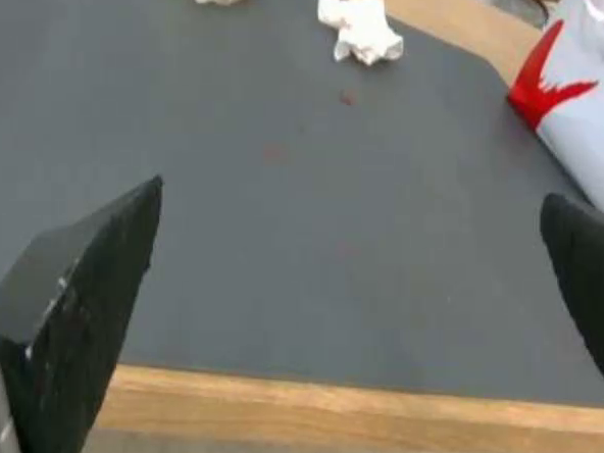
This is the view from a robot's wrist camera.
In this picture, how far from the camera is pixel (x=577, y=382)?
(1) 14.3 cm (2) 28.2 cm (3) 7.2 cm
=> 2
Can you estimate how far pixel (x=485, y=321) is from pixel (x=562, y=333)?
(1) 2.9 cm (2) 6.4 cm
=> 2
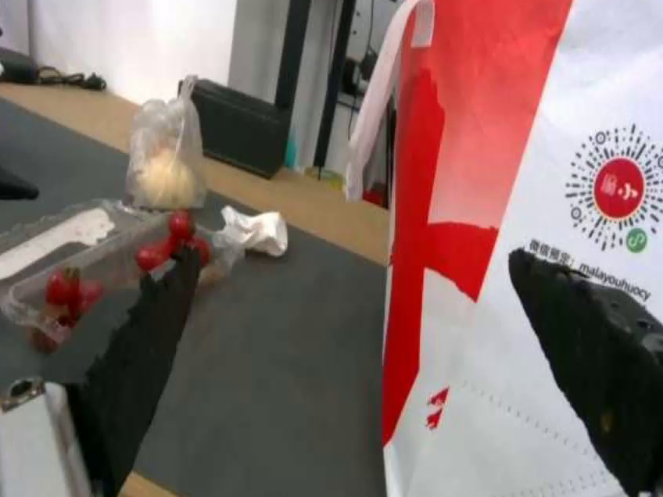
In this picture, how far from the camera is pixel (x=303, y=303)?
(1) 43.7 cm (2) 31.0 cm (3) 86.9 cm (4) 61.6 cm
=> 1
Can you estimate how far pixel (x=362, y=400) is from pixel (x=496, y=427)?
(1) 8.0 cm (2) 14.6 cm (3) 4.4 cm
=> 2
